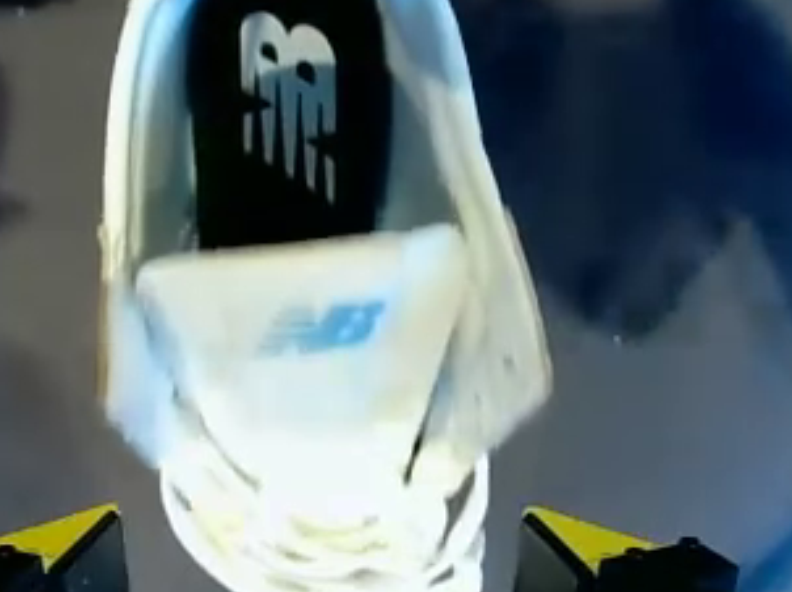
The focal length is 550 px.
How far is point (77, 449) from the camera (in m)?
0.242
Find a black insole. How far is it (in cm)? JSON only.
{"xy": [289, 77], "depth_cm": 15.2}
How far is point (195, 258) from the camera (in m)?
0.105
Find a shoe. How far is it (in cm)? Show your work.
Position in the image: (323, 341)
Endpoints: (103, 306), (496, 192)
Apparent size = √((496 − 103)² + (306 − 192)²) = 409 px
True size ≈ 9.3 cm
Distance = focal length × true size / apparent size = 550 × 9.3 / 409 = 12.5 cm
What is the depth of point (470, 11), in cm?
18.3
